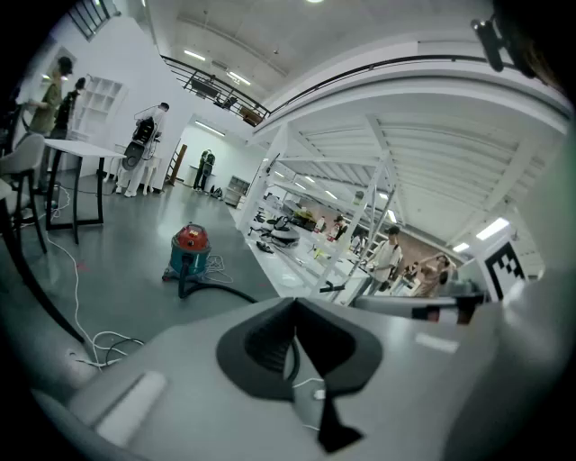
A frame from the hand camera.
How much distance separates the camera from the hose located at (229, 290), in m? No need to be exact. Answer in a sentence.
The camera is 1.1 meters from the hose located at (229, 290).
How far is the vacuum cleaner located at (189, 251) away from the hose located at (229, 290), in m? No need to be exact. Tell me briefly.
Approximately 0.5 meters.
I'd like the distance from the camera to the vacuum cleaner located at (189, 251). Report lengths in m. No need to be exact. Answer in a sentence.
I'd say 0.8 meters.
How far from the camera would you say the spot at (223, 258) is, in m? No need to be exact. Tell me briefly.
Somewhere near 1.5 meters.
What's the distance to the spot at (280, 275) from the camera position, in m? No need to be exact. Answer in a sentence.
I'd estimate 2.1 meters.
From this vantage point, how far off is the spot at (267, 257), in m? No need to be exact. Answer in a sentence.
Its depth is about 2.4 meters.
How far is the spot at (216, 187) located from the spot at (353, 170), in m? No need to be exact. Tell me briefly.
roughly 5.2 meters
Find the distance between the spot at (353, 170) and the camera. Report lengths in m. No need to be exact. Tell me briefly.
1.4 meters, roughly.
